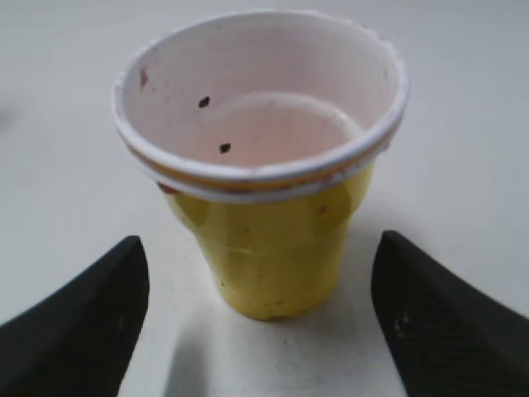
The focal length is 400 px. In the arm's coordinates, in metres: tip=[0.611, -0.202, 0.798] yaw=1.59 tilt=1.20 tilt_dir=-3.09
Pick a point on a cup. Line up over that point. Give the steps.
Cup: pixel (258, 115)
Where the gripper would land: (266, 300)
Gap right in the image: about 0.001 m
Gap up in the image: about 0.047 m
Image right, in the arm's axes = (cos(yaw), sin(yaw)) = (cos(1.59), sin(1.59)) = (-0.019, 1.000)
Image up, in the arm's axes = (-sin(yaw), cos(yaw)) = (-1.000, -0.019)
Move = gap right * image right + gap up * image up = 0.001 * (-0.019, 1.000) + 0.047 * (-1.000, -0.019) = (-0.047, 0.000) m
Goal = tip + move = (0.611, -0.202) + (-0.047, 0.000) = (0.564, -0.202) m
Length of the move = sqrt((-0.047)^2 + 0.000^2) = 0.047 m
Already lined up (within 0.02 m)? 0.047 >= 0.02, so no
